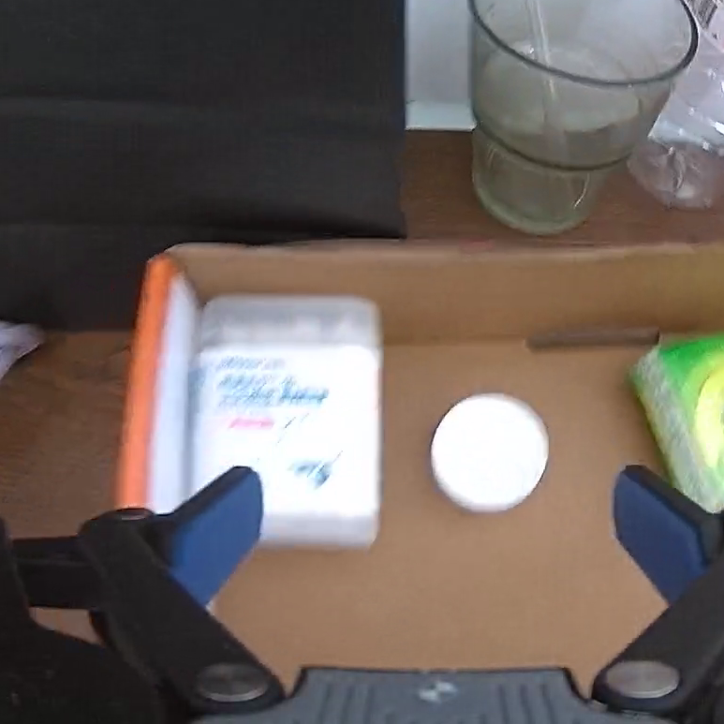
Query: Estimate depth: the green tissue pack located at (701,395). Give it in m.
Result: Roughly 0.253 m.
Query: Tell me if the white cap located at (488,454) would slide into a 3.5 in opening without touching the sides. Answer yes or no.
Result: Yes.
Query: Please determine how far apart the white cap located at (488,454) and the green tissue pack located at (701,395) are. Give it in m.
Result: Roughly 0.085 m.
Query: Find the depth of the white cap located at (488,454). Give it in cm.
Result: Roughly 25.1 cm.
